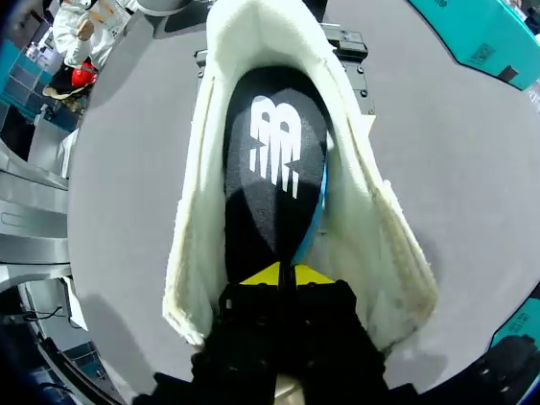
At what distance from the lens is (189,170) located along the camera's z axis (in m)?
0.075

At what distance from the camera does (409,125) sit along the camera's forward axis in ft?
0.482

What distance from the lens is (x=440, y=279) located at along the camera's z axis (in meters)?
0.128

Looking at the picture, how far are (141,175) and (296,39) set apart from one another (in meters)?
0.191

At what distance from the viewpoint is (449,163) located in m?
0.137

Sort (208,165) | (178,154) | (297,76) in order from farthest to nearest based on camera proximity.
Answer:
(178,154) > (297,76) > (208,165)

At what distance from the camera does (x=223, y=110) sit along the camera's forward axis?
3.50 inches

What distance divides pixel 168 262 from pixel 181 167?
88mm

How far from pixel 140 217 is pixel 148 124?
0.102 m

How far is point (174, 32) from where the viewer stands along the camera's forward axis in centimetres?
20.8

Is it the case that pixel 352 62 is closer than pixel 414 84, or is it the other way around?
pixel 352 62

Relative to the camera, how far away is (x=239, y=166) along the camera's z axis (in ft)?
0.372

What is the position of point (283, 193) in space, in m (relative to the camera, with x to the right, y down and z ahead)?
(0.007, -0.005, 0.112)

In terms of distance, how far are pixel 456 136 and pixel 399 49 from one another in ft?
0.413

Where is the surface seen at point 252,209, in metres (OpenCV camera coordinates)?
(-0.010, 0.004, 0.114)

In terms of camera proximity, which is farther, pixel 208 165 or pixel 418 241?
pixel 418 241

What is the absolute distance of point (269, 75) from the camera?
107 millimetres
